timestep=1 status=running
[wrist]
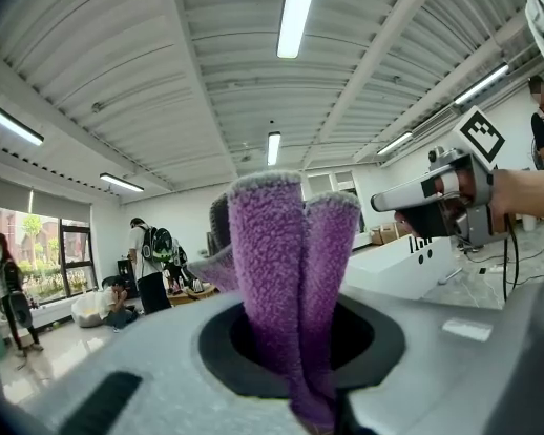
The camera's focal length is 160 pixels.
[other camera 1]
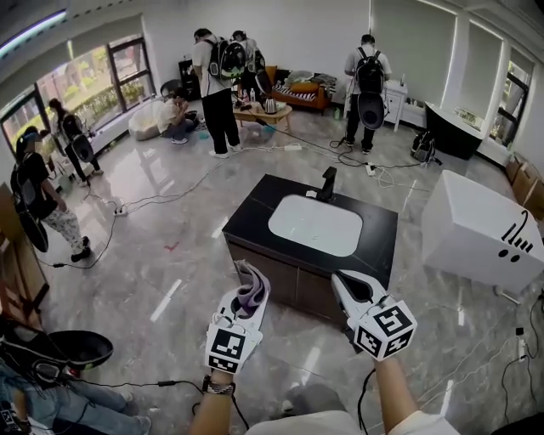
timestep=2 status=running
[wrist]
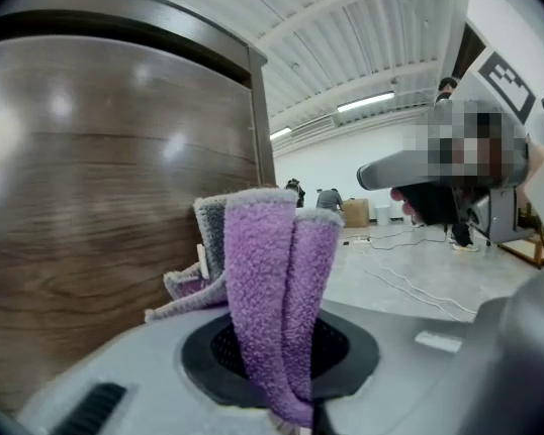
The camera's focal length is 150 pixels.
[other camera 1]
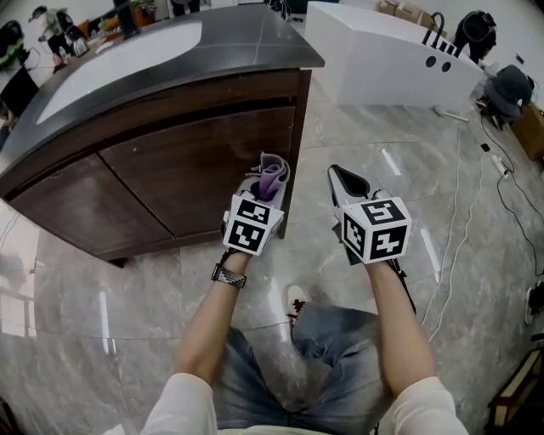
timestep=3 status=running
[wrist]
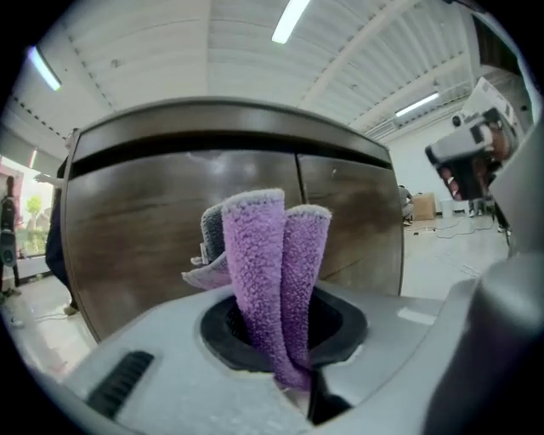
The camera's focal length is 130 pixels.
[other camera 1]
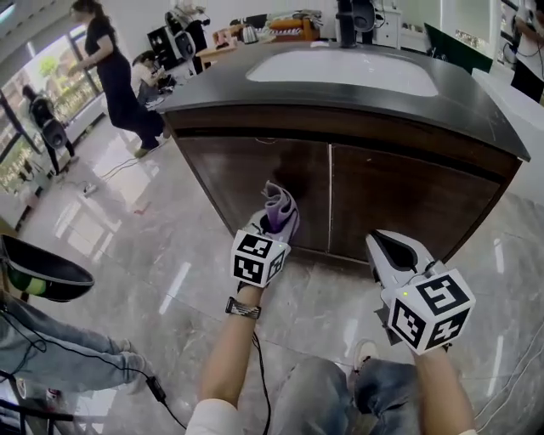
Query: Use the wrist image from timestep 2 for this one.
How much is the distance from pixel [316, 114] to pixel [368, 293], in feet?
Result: 13.5 feet.
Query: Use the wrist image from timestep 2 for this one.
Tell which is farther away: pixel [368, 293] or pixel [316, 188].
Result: Pixel [316, 188].
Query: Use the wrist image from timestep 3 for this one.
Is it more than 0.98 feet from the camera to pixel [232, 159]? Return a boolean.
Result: False
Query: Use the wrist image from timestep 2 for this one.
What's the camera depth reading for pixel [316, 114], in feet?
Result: 11.2 feet.
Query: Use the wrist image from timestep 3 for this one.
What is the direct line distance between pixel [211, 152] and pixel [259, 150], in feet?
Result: 0.2 feet.
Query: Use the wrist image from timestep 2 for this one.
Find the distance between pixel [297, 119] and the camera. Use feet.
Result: 12.0 feet.
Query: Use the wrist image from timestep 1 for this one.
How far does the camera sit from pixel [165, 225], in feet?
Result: 13.6 feet.
